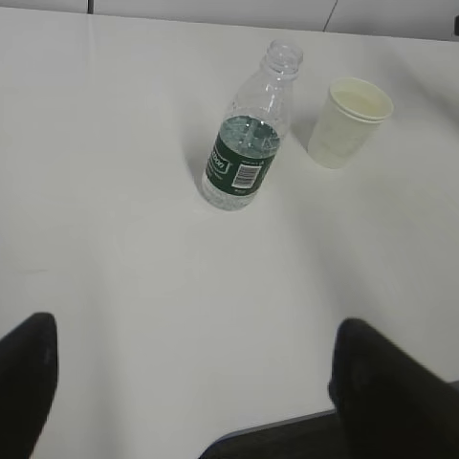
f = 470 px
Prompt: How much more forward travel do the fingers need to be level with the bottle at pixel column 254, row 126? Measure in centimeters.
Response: ~31.2 centimeters

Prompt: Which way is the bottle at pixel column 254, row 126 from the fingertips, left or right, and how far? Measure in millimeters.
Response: 51 millimeters right

